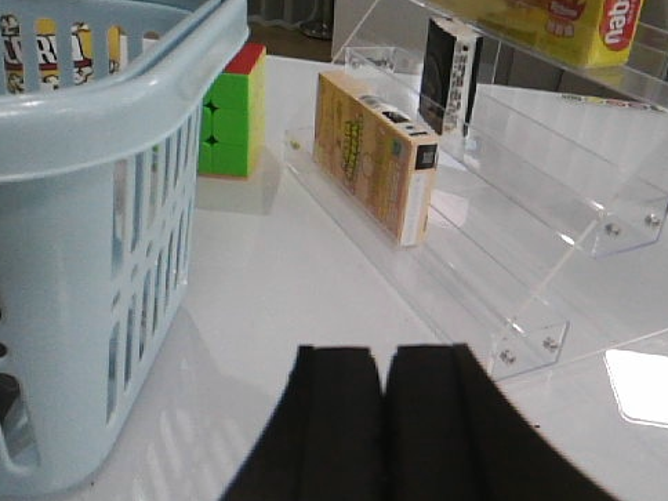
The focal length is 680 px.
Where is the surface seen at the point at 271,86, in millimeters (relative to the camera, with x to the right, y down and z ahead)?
(-73, -191, 787)

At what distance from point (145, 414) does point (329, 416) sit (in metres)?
0.273

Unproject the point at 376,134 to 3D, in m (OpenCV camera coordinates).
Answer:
(0.030, -0.084, 0.487)

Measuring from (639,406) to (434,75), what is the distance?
0.856ft

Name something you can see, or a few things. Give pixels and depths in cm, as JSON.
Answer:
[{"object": "colour cube", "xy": [235, 111], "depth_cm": 53.9}, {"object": "basket", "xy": [60, 174], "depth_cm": 19.0}, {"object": "small carton", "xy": [373, 152], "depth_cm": 49.5}]

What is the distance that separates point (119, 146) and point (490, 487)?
156mm

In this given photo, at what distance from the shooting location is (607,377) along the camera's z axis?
39.4 centimetres

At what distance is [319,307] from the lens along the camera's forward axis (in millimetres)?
431

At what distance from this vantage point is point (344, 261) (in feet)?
1.571

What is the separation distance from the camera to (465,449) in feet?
0.289

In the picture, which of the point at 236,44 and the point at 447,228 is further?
the point at 447,228

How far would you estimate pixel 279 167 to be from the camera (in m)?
0.599

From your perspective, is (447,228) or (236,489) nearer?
(236,489)

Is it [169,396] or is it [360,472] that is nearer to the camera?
[360,472]

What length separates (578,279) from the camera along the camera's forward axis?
0.482 metres

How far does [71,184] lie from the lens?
20.4cm

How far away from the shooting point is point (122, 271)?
0.268m

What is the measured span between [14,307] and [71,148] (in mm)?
71
